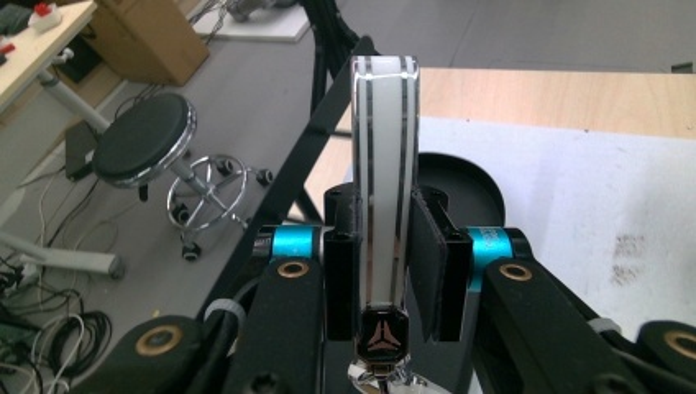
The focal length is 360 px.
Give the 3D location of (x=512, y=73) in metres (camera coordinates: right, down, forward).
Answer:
(0.230, -0.173, 0.494)

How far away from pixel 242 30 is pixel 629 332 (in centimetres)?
232.6

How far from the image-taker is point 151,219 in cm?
146.6

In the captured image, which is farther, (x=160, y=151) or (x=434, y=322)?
(x=160, y=151)

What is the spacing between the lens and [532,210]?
1.173ft

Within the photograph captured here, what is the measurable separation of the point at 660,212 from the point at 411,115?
0.36 metres

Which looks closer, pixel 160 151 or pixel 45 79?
pixel 160 151

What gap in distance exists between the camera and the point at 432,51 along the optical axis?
1.54m

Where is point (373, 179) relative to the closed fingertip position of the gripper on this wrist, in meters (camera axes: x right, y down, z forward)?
(-0.003, -0.012, -0.024)

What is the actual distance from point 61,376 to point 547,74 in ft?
5.22

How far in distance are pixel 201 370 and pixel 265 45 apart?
2.19 m

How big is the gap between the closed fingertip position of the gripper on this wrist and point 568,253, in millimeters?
292

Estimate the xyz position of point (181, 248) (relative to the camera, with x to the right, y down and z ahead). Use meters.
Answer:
(-0.625, 0.193, 1.331)

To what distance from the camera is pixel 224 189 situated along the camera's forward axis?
1393 millimetres

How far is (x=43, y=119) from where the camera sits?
4.798 ft

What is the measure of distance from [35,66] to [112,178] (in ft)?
1.50

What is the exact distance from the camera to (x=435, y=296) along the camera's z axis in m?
0.08

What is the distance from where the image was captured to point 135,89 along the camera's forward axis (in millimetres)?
2168

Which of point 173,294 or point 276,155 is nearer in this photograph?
point 173,294

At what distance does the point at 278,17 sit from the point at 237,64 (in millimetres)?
403

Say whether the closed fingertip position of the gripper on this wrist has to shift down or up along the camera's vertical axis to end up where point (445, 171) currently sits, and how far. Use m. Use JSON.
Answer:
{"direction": "up", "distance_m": 0.037}

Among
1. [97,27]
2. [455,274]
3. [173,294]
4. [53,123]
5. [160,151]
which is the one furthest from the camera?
[97,27]

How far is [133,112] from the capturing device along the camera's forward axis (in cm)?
107.8

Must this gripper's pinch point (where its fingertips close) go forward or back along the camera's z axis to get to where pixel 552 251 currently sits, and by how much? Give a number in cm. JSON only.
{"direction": "forward", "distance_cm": 21.7}

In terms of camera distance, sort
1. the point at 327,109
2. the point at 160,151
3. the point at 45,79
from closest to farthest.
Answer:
1. the point at 327,109
2. the point at 160,151
3. the point at 45,79

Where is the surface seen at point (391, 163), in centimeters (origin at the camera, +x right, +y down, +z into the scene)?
(1.1, -0.8, 8.9)

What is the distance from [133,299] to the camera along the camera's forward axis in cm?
126.5
